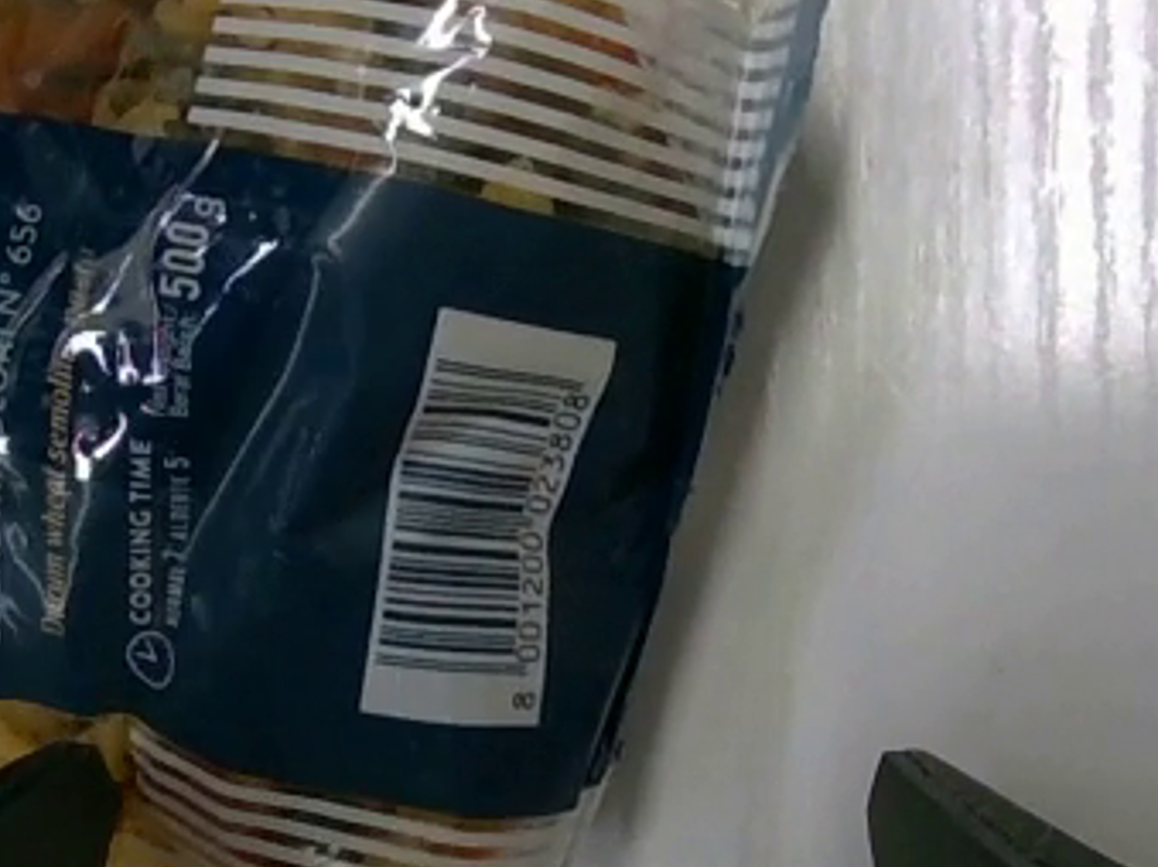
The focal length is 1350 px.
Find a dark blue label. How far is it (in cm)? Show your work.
Location: (281, 462)
Endpoints: (77, 712), (220, 149)
Apparent size = √((220 − 77)² + (712 − 149)²) = 581 px
Real size ≈ 5.7 cm
Distance = focal length × real size / apparent size = 1350 × 5.7 / 581 = 13.2 cm
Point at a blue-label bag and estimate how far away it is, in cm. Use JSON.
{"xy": [114, 274], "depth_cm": 12.7}
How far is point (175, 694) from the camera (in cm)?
13.2
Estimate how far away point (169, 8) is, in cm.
12.8
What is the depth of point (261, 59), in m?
0.124
